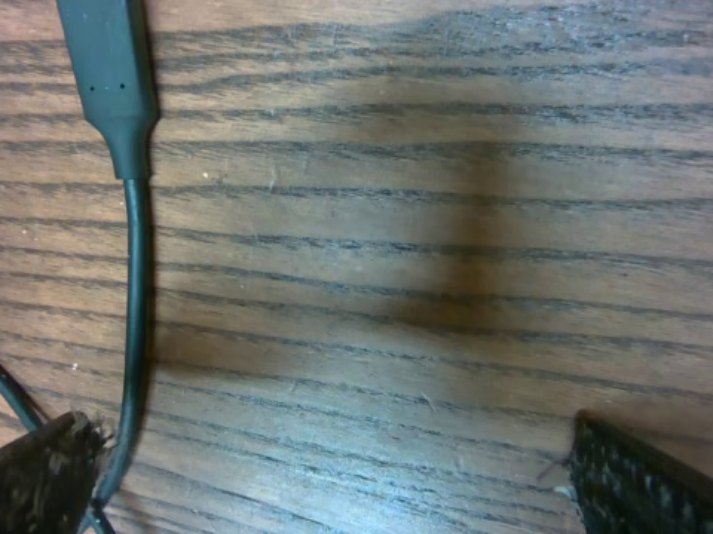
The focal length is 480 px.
Query: What's the depth of the dark moulded plug at pixel column 110, row 67 in this frame? Roughly is fine.
Result: About 91 mm
Query: How far does the camera sit from the spot at pixel column 526, row 377? Roughly is fine.
Result: About 97 mm
Query: Taking depth into account, what's the distance between the dark moulded plug at pixel column 110, row 67 and the spot at pixel column 306, row 149? Roughly is fine.
Result: About 41 mm
Query: What's the depth of the spot at pixel column 45, row 104 in this frame? Roughly is fine.
Result: About 103 mm
Query: Order the spot at pixel column 124, row 352 and the spot at pixel column 637, row 267 by distance to the camera: which is closest?
Result: The spot at pixel column 637, row 267
Query: What's the distance from my viewpoint to the spot at pixel column 339, row 42? Roughly is fine.
Result: About 91 mm
Query: Estimate how far from the lens the spot at pixel column 51, row 260 is. Roughly is fine.
Result: About 111 mm
